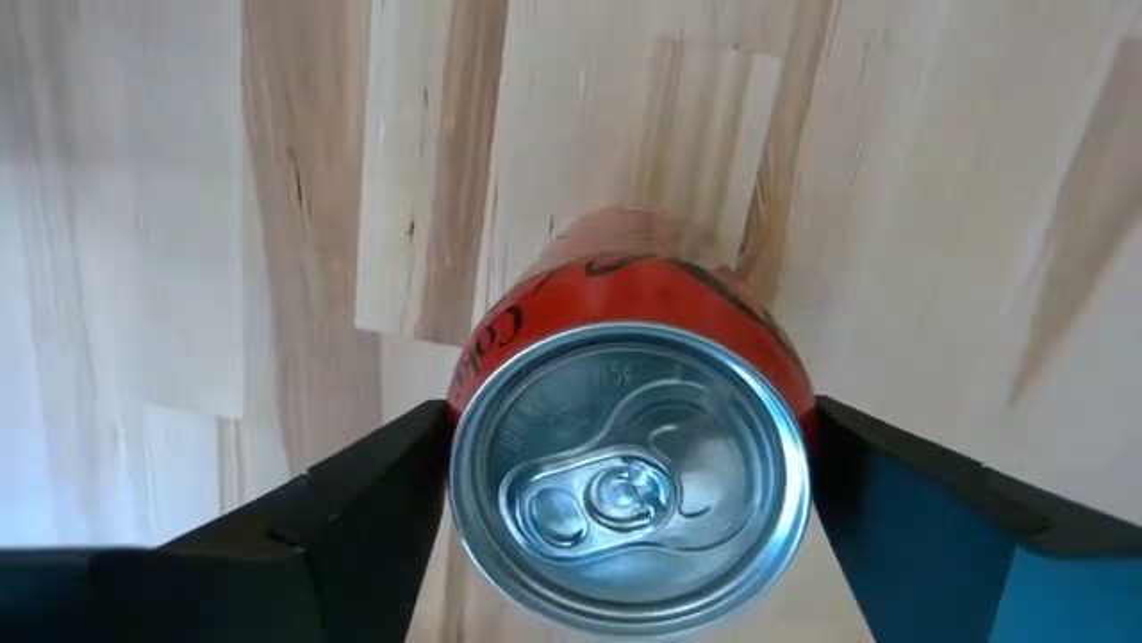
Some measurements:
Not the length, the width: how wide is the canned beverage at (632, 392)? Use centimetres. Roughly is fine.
6 cm.
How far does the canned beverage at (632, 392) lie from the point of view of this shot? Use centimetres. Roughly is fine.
8 cm.
